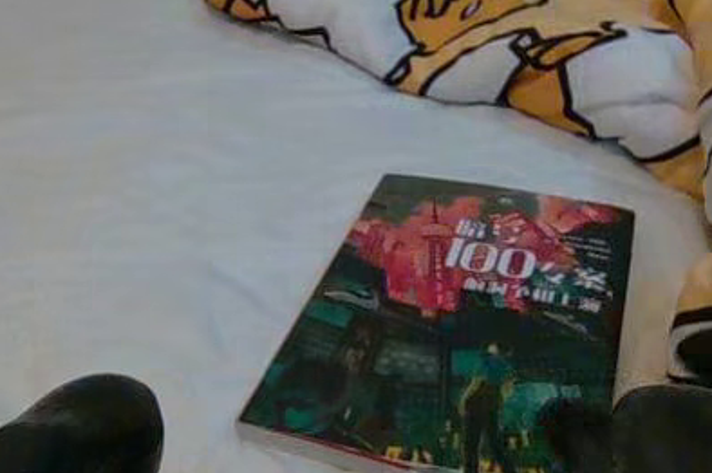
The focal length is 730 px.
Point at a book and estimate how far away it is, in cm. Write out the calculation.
Pixel: (450, 342)
Edge pixels: (297, 320), (614, 370)
Span in pixels = √((614 - 297)² + (370 - 320)²) = 321 px
Actual span ≈ 14.0 cm
Distance = focal length · actual span / span in pixels = 730 · 14.0 / 321 = 31.8 cm
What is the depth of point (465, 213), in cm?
38.9
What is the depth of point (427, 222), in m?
0.386
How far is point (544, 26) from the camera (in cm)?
47.8
